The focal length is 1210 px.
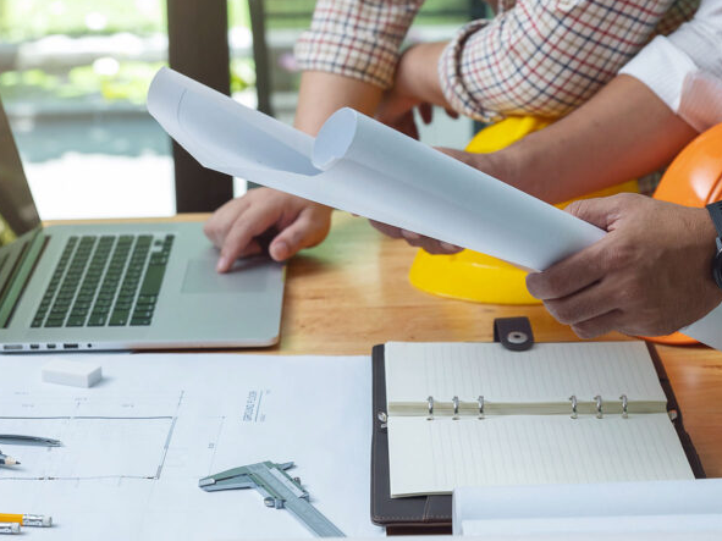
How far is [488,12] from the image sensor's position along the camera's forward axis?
7.39 ft

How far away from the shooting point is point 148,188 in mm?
2753

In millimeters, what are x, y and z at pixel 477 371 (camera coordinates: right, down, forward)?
(96, 84, 1000)

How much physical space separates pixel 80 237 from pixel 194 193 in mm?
1067

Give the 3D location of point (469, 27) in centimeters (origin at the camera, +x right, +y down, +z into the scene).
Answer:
(13, -28, 142)

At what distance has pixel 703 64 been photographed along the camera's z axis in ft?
4.08

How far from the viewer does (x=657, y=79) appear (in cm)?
125

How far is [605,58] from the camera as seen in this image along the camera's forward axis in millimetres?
1309

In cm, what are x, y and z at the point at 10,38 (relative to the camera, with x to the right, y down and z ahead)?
(-75, -49, 257)

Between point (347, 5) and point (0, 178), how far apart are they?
0.48 m

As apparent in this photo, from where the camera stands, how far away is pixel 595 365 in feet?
3.30

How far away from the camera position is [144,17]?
253cm

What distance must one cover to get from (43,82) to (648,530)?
2197mm

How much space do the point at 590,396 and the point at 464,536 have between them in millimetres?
319

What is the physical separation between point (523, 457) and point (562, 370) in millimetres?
154

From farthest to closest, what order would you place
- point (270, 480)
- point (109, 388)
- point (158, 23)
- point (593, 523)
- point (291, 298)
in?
1. point (158, 23)
2. point (291, 298)
3. point (109, 388)
4. point (270, 480)
5. point (593, 523)

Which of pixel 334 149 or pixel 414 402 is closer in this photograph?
pixel 334 149

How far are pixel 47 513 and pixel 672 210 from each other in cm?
50

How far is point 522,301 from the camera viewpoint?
120 centimetres

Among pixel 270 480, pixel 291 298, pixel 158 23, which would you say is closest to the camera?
pixel 270 480

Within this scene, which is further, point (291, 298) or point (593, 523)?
point (291, 298)

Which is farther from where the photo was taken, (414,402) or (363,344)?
(363,344)

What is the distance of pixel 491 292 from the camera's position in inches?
47.3
